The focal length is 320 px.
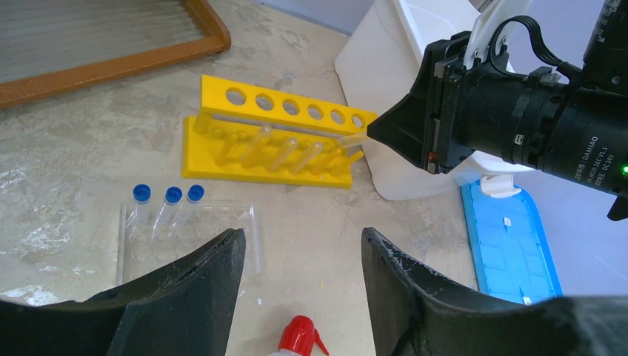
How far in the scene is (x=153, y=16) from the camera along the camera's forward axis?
0.421 m

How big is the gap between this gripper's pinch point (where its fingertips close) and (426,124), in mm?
151

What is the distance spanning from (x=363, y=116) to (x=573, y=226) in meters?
0.563

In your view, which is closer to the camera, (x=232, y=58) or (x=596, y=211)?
(x=232, y=58)

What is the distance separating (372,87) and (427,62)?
0.259 meters

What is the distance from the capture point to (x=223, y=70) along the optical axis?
17.63 inches

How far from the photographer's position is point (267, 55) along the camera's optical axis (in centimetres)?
50.1

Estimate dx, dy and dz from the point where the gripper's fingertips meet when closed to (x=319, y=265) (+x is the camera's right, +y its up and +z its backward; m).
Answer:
(0.009, -0.083, -0.260)

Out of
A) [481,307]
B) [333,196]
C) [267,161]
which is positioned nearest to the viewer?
[481,307]

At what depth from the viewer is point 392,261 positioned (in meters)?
0.100

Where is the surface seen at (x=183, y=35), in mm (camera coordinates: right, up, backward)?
(-185, 199, -434)

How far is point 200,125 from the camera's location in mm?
366

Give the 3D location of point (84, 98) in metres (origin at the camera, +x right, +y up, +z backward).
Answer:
(-0.254, 0.090, -0.342)

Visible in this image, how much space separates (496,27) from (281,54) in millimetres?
371

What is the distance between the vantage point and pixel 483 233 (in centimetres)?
59.3

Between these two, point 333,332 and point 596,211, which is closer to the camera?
point 333,332

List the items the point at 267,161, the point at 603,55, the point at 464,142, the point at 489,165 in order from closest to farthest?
the point at 603,55
the point at 464,142
the point at 489,165
the point at 267,161

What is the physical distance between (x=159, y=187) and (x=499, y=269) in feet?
1.889

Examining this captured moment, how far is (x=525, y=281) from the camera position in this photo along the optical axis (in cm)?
60.4

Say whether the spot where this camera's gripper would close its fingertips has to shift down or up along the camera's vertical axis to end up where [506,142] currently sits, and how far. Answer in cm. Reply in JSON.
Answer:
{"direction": "up", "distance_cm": 5.0}

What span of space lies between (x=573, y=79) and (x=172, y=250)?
0.357 m

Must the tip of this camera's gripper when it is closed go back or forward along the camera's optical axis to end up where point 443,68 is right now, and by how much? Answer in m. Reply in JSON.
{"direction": "forward", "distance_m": 0.057}

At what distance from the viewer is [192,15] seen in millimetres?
448

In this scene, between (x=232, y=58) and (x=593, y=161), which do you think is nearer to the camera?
(x=593, y=161)

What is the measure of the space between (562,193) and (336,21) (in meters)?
0.600

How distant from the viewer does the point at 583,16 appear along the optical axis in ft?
2.182

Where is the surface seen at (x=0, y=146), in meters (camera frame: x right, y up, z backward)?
(-0.292, 0.032, -0.290)
